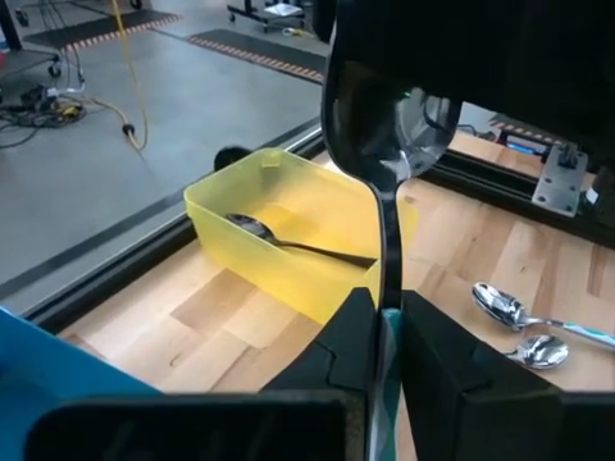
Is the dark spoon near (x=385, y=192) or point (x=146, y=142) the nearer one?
dark spoon near (x=385, y=192)
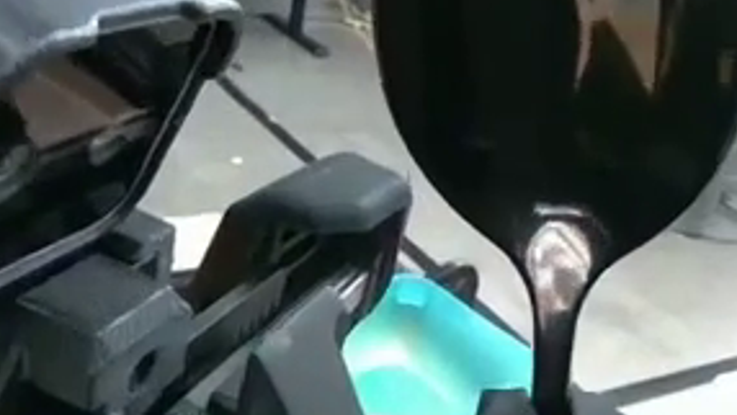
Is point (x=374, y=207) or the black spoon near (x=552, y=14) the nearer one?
black spoon near (x=552, y=14)
